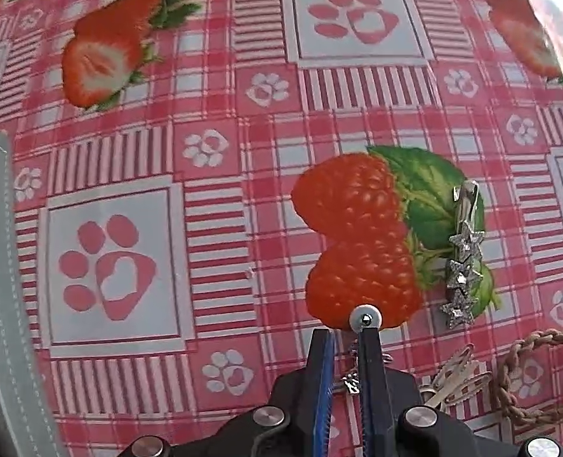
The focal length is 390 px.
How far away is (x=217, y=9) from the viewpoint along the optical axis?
192 millimetres

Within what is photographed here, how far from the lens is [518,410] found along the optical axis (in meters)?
0.135

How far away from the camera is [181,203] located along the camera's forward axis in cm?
16.4

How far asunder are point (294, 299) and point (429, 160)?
0.087 meters

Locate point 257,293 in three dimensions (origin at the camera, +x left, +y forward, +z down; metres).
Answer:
(0.010, 0.155, 0.026)

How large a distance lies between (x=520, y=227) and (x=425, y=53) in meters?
0.104

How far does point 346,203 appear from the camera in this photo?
0.536ft

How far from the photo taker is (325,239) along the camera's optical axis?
0.159m

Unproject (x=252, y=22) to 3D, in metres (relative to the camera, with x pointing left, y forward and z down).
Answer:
(0.019, 0.189, -0.109)

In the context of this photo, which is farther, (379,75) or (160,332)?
(379,75)

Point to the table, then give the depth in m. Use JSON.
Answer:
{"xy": [354, 84], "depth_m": 0.178}

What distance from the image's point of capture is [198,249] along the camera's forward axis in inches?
6.27

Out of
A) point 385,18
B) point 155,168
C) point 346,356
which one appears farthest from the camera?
point 385,18

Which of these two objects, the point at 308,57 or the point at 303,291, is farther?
the point at 308,57

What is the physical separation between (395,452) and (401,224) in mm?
110

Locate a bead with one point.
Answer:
(364,318)

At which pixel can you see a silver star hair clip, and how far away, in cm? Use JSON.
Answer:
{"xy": [466, 255], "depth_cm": 14.8}

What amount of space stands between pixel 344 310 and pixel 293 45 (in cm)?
13.2

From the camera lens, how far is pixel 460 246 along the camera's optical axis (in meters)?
0.149

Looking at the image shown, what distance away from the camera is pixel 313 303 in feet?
0.503
